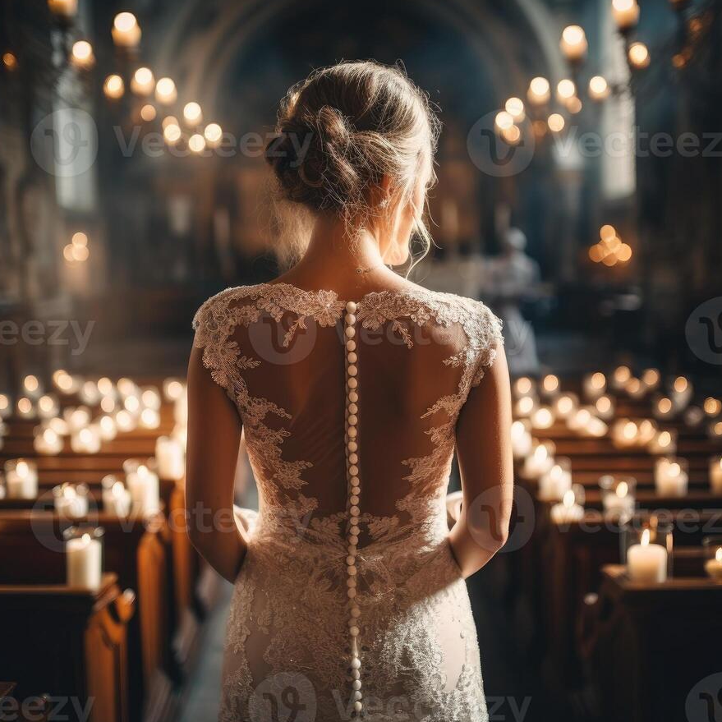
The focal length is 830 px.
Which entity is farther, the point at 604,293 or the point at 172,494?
the point at 604,293

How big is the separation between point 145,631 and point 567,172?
14.1 meters

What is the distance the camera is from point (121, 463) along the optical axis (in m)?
4.32

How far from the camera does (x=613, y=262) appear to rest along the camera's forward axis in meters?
14.7

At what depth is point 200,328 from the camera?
1665 mm

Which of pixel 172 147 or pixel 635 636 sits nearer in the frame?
pixel 635 636

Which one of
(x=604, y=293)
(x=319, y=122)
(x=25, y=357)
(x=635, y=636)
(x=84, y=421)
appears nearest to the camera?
(x=319, y=122)

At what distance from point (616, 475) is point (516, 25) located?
1401 cm

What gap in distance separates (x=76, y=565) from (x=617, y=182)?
14.5 m

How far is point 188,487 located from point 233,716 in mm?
512

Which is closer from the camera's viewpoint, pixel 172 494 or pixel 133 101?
pixel 172 494

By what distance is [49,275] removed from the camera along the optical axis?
12.1 metres

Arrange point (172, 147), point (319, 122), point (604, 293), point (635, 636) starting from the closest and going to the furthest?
point (319, 122) < point (635, 636) < point (172, 147) < point (604, 293)

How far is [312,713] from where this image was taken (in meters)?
1.71

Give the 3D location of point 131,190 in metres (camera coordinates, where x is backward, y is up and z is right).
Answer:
(-16.21, 3.34, -4.48)

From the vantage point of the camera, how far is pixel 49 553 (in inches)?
112

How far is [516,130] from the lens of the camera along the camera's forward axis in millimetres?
6946

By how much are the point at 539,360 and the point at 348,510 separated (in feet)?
37.4

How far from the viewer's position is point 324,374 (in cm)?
162

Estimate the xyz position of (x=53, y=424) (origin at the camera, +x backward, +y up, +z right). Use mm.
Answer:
(-5441, -415, -2015)

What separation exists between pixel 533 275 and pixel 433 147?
9421mm

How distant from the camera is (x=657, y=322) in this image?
11.5 meters

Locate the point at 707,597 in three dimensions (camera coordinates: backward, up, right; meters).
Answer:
(-2.57, -0.73, 1.07)
